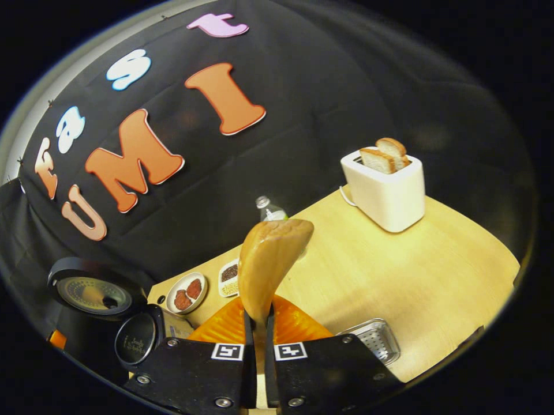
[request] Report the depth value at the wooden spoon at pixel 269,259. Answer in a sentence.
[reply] From where the picture was taken, the wooden spoon at pixel 269,259 is about 0.087m away.
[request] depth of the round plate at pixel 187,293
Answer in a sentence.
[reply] The distance from the camera to the round plate at pixel 187,293 is 0.528m.
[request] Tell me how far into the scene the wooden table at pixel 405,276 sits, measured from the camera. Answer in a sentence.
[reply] The wooden table at pixel 405,276 appears at a camera distance of 0.268m.
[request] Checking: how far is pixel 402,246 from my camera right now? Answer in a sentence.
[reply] Pixel 402,246 has a depth from the camera of 0.331m.
